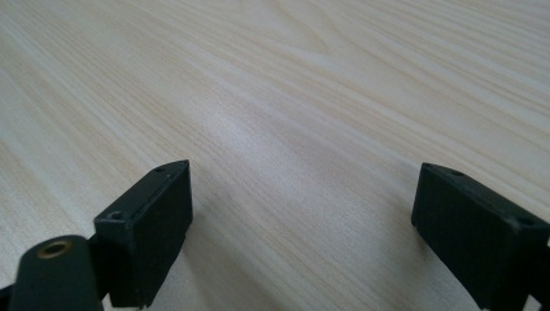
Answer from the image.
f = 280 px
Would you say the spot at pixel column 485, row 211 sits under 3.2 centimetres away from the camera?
no

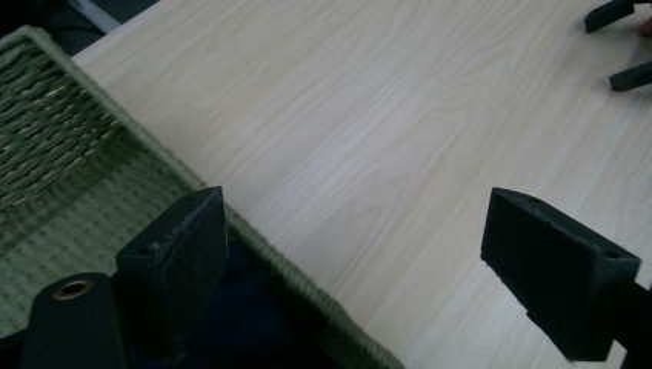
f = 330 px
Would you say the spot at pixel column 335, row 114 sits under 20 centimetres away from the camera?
no

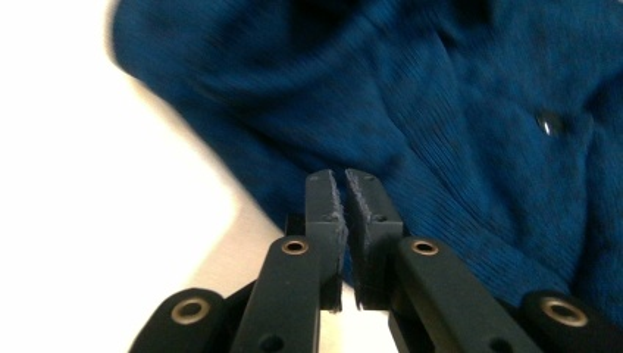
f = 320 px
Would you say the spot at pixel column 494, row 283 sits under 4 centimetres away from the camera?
no

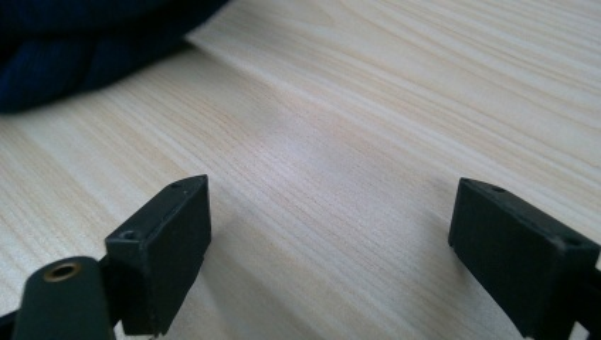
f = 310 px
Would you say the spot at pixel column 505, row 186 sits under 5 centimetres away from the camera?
no

